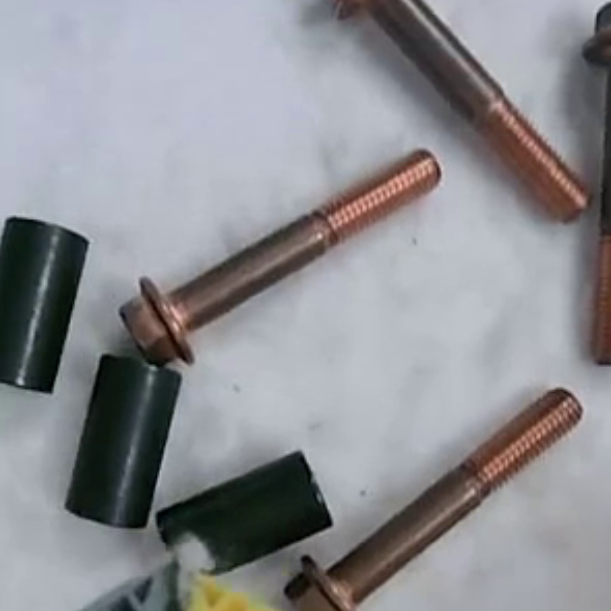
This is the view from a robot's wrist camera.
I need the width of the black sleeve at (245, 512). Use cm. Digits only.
1.6
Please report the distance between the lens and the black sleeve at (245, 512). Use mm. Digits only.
175
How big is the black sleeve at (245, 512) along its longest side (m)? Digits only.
0.025
